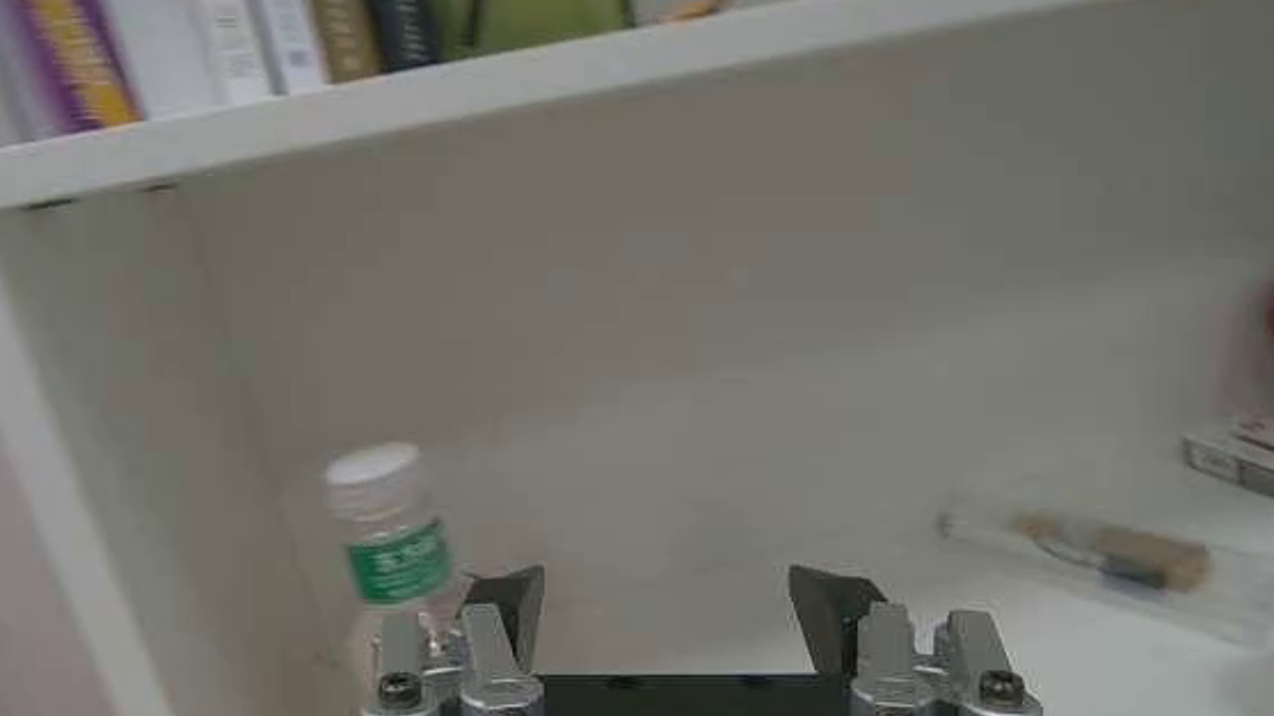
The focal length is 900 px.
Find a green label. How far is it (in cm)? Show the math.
Position in the image: (399, 570)
Endpoints: (355, 579), (447, 552)
Apparent span = √((447 − 355)² + (579 − 552)²) = 96 px
Physical span ≈ 3.8 cm
Distance from the camera = focal length × physical span ÷ apparent span = 900 × 3.8 ÷ 96 = 35.6 cm
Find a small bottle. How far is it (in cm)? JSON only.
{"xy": [378, 492], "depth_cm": 35.8}
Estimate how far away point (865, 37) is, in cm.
32.6
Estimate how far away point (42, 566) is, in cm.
56.2
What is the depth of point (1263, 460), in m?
0.59
